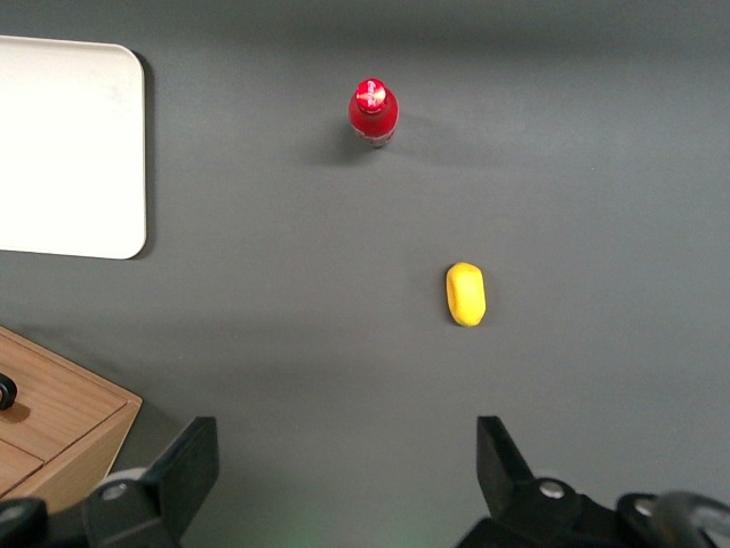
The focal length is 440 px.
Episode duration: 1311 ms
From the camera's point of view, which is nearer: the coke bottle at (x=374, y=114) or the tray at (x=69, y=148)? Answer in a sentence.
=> That's the coke bottle.
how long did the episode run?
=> 1311 ms
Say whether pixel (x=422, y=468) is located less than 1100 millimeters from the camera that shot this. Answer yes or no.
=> yes
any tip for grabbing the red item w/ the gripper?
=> Grip its sides gently, keep it upright
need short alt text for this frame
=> Robot gripper above a sparse grey tabletop
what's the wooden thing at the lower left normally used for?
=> It's used for storing small items in its drawers.
